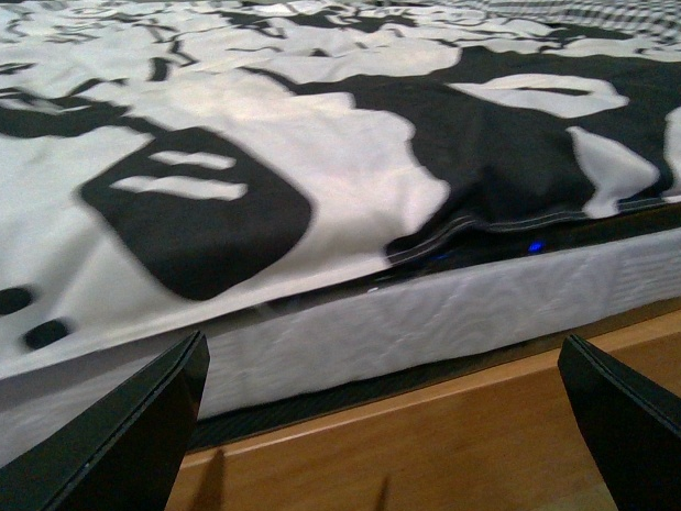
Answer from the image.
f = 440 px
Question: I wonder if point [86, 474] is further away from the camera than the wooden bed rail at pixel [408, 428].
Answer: nope

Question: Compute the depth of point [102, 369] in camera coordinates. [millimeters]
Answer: approximately 155 mm

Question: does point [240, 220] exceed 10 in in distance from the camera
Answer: nope

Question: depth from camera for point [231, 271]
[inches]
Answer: approximately 6.2 in

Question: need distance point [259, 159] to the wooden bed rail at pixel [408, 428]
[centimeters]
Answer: approximately 14.7 cm

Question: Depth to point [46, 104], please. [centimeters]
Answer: approximately 26.3 cm

